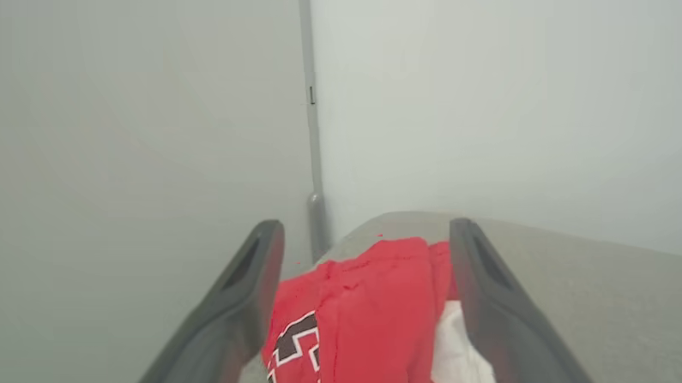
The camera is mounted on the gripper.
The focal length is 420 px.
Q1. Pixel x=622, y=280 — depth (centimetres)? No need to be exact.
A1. Close to 38 cm.

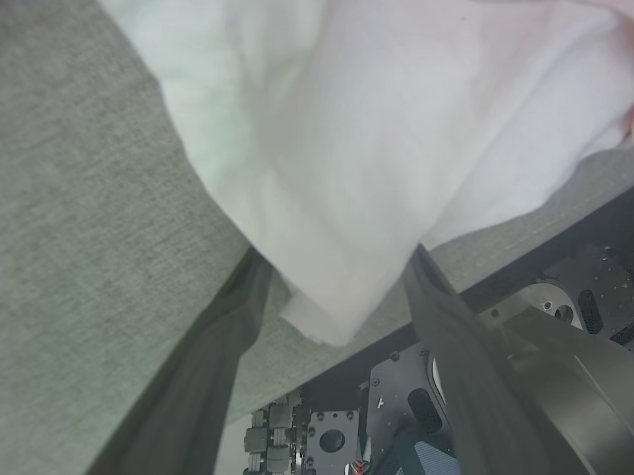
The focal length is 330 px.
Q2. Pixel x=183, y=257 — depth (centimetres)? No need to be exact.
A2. Close to 10 cm.

